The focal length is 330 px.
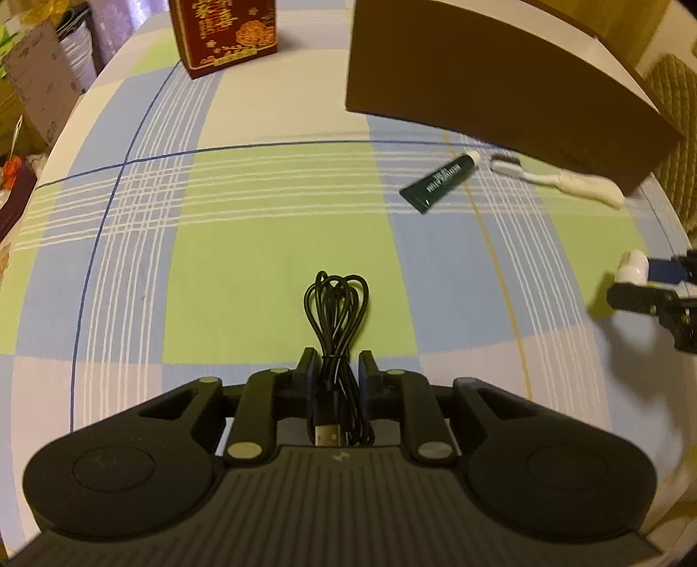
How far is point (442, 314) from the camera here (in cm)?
18.9

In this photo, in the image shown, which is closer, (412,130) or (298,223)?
(298,223)

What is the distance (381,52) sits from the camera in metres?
0.203

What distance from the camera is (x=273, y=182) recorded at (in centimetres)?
22.5

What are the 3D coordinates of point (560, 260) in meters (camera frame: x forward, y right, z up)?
(0.214, 0.173, 0.014)

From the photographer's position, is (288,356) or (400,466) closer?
(400,466)

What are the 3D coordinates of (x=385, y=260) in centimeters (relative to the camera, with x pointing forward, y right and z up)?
(20.3, 2.8, 1.1)

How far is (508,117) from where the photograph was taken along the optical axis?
0.756 feet

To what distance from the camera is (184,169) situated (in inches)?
8.94

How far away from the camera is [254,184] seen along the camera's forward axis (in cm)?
22.3

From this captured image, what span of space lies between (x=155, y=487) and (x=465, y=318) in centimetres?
18.4

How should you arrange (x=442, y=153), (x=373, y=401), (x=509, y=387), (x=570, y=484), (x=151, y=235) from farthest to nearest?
(x=442, y=153)
(x=151, y=235)
(x=509, y=387)
(x=373, y=401)
(x=570, y=484)

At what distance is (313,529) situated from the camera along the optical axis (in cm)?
4.0

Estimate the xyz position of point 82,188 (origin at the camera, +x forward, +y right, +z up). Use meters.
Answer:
(0.215, -0.233, 0.081)

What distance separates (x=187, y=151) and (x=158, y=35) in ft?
1.114

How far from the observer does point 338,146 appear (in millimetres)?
245

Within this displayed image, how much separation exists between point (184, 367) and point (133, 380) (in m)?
0.037

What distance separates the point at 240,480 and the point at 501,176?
0.281 metres

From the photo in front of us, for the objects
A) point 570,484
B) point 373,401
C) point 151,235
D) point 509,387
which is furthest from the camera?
point 151,235

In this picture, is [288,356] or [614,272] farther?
[614,272]

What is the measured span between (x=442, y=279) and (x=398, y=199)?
0.067 meters

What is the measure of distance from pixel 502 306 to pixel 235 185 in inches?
8.07

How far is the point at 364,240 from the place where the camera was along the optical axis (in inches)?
8.20
